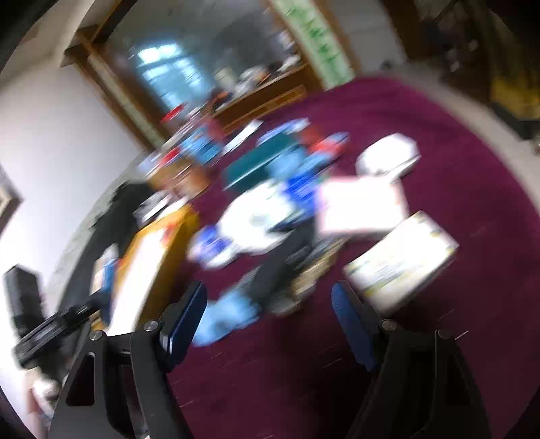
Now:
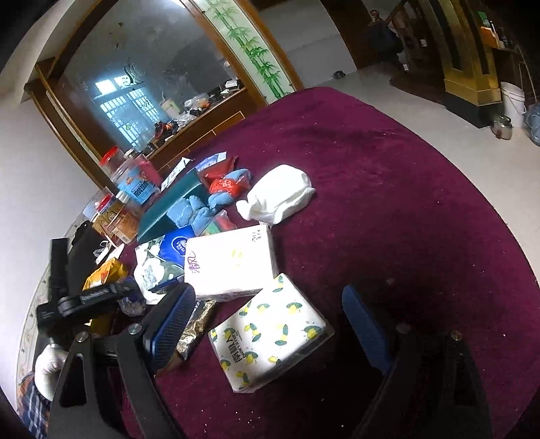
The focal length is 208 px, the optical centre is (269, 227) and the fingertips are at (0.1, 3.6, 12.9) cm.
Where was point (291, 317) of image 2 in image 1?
[434, 240]
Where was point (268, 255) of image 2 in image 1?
[397, 201]
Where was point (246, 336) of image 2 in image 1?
[391, 262]
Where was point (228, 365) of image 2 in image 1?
[374, 290]
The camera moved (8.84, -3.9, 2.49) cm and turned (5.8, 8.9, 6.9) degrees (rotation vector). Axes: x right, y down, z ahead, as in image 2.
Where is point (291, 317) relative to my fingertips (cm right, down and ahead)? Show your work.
In image 1: (434, 240)
Lens distortion: too large to triangulate
Depth: about 11.4 cm
Right of the camera: about 1.3 cm
Down from the camera: about 5.3 cm
Offset = (right, down, depth) - fingertips = (1.3, 5.3, 11.4) - (0.1, 3.6, 12.9) = (1.2, 1.7, -1.5) cm
Is that point where the fingertips would close? maybe
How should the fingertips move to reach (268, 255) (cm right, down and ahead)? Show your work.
In image 1: (397, 201)
Lens distortion: too large to triangulate
Depth: about 15.8 cm
Right of the camera = (x - centre x) * depth / focal length = (268 - 269) * 15.8 / 208 = -0.1 cm
Down from the camera = (y - centre y) * depth / focal length = (255 - 227) * 15.8 / 208 = 2.1 cm
Offset = (right, down, depth) - fingertips = (-0.1, 2.1, 15.8) - (0.1, 3.6, 12.9) = (-0.2, -1.5, 2.9) cm
Is that point where the fingertips would close? no
